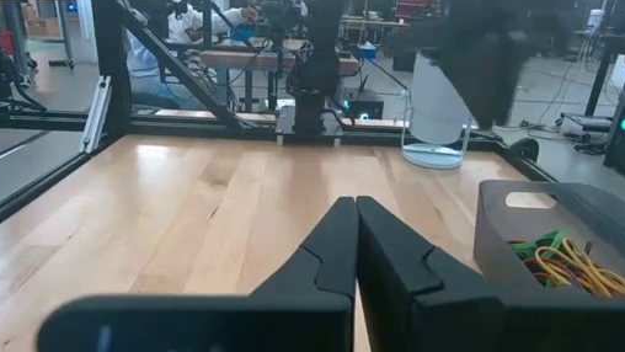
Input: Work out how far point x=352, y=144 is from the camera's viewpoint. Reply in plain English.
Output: Relative to the camera, point x=352, y=144 sits at a depth of 76.8 centimeters.
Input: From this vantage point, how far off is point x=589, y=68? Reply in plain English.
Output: From where the picture was taken, point x=589, y=68 is about 364.7 centimeters away.
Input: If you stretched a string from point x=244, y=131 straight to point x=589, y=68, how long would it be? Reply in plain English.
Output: The direct distance between point x=244, y=131 and point x=589, y=68 works out to 407.1 centimeters.
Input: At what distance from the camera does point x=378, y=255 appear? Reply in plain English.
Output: The distance from the camera to point x=378, y=255 comes out to 8.2 centimeters.
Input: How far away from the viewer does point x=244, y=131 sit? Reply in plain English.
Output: The distance between the lens and point x=244, y=131 is 76.0 centimeters.
